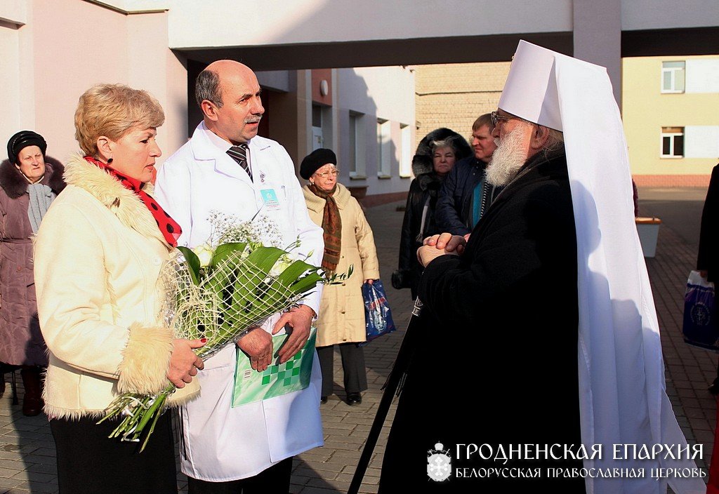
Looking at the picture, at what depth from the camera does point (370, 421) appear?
18.4 ft

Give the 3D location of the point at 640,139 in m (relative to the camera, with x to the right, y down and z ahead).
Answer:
(15.65, -5.97, 41.81)

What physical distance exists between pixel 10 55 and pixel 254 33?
302 centimetres

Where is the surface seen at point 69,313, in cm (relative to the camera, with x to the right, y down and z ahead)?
(-89, 20, 230)

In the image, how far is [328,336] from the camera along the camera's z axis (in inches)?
239

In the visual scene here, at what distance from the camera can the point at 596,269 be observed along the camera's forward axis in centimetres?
227

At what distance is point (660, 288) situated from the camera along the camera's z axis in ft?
38.4

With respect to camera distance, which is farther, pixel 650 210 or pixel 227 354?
pixel 650 210

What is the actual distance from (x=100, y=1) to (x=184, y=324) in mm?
8024

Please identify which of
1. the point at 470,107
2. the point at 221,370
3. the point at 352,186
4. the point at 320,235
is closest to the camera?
the point at 221,370

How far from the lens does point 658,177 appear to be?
42344mm

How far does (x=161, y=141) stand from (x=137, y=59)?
44.1 inches

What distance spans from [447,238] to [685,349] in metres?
5.90

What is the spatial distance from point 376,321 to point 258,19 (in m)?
5.10

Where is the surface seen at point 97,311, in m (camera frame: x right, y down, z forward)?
(-0.83, 0.21, 2.39)

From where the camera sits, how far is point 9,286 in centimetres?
608

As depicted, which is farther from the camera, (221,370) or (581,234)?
(221,370)

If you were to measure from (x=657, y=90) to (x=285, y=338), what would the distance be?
4286cm

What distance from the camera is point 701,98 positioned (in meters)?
41.5

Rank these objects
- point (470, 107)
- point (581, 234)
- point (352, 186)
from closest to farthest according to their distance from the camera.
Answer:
point (581, 234) < point (352, 186) < point (470, 107)

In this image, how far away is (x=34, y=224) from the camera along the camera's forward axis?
600 cm

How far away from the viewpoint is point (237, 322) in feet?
8.01

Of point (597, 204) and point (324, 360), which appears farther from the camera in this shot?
point (324, 360)
